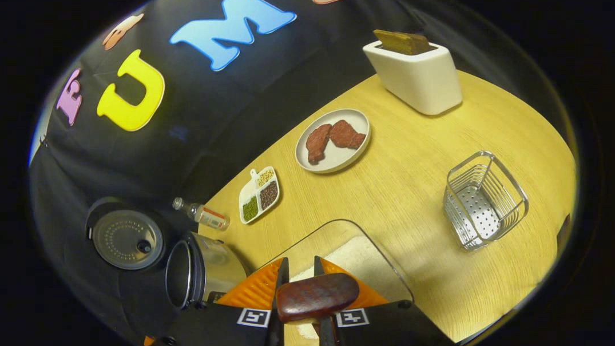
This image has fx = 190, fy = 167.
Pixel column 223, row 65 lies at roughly 17.8 in from the camera.
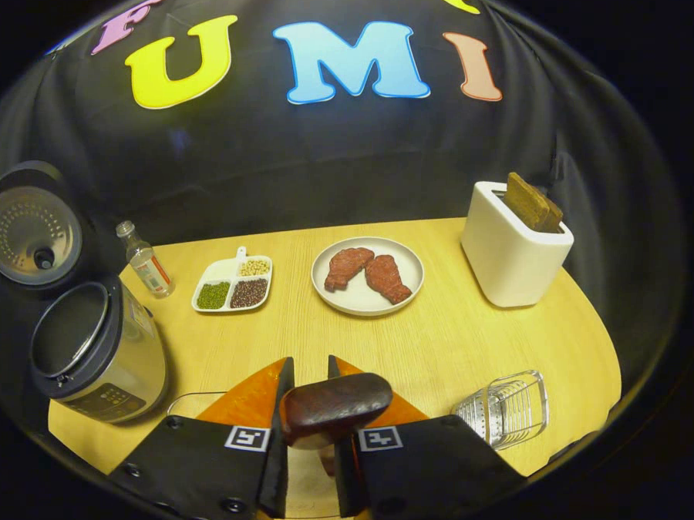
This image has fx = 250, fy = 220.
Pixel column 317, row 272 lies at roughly 17.6 in from the camera.
